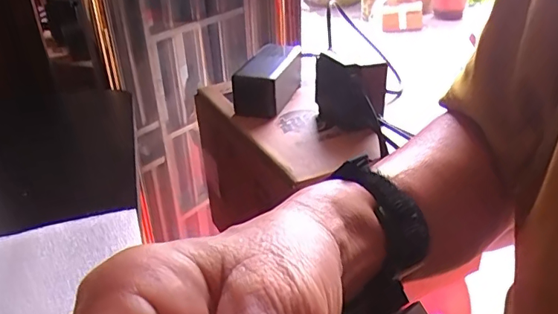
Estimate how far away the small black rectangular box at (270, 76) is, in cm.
61.6
